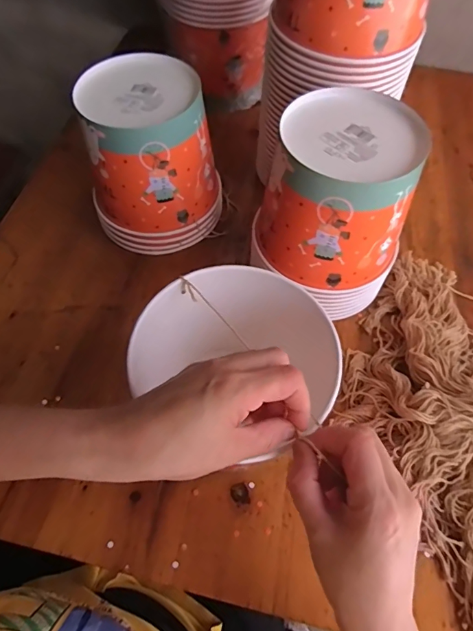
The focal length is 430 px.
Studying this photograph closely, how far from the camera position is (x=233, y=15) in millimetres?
566

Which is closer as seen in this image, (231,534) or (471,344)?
(231,534)

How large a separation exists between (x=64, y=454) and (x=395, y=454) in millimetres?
290

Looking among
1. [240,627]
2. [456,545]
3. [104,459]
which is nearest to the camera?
[104,459]

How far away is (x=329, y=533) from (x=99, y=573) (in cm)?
33.8

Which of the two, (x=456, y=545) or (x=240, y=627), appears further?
(x=240, y=627)

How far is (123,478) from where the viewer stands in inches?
9.48

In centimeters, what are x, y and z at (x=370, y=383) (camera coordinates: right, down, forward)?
(13.9, 7.1, 44.5)

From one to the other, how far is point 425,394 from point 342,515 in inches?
7.75

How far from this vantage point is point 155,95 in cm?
45.0

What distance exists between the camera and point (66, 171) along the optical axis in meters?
0.570

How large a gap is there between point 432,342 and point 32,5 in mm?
1086

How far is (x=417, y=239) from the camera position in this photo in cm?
56.4

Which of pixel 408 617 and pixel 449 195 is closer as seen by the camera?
pixel 408 617

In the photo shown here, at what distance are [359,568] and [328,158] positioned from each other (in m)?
0.310

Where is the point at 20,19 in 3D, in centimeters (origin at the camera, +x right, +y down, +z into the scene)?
(-49.2, -67.5, 97.1)

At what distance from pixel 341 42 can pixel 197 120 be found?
15.6 cm

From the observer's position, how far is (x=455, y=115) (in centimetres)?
70.2

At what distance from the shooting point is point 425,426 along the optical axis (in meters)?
0.395

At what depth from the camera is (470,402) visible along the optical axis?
40.4 cm

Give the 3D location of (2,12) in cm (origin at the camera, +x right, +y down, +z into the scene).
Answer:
(-52.0, -67.2, 94.4)

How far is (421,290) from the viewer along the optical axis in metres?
0.501

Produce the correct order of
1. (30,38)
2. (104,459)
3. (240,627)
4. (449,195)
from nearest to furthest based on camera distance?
(104,459), (240,627), (449,195), (30,38)
